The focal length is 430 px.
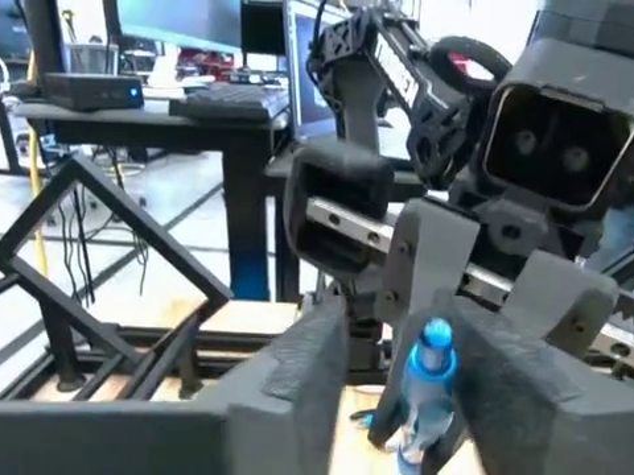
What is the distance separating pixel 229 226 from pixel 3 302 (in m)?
1.775

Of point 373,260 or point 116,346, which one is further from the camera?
point 116,346

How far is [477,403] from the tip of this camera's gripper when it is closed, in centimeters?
3.0

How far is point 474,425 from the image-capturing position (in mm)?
84

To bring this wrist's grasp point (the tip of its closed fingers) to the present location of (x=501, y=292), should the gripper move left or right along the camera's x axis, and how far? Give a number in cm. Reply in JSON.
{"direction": "right", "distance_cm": 4.8}

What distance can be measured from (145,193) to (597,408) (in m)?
3.631

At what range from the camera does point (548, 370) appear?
0.063 metres

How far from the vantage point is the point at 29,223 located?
449 millimetres

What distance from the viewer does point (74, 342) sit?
542 mm

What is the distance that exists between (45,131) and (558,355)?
0.932 m

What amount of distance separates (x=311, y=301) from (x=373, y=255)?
47.2 centimetres

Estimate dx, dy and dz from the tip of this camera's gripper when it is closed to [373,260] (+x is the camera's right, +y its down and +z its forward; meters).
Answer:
(0.006, -0.009, 0.094)

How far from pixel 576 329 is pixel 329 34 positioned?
1.288 ft

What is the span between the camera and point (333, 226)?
0.192 m

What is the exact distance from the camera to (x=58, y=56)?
801 millimetres

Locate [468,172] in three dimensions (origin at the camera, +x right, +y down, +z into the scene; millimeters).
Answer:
(63, -27, 173)

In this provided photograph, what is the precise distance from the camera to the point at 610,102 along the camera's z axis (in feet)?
0.409

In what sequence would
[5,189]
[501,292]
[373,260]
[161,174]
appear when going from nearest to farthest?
[501,292] < [373,260] < [5,189] < [161,174]

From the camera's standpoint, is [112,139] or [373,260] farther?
[112,139]

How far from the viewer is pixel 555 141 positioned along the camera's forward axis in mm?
144

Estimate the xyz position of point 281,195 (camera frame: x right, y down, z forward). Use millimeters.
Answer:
(-61, -75, 784)

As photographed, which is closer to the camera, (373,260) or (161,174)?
(373,260)

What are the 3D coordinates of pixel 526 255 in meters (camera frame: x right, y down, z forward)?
(0.079, 0.007, 0.154)

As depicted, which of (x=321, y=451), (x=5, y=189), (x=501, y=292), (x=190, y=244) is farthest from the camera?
(x=5, y=189)

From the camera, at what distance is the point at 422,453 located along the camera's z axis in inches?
4.25

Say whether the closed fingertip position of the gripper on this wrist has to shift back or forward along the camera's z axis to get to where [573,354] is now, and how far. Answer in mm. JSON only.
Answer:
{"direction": "forward", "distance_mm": 27}

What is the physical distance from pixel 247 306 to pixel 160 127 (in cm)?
34.0
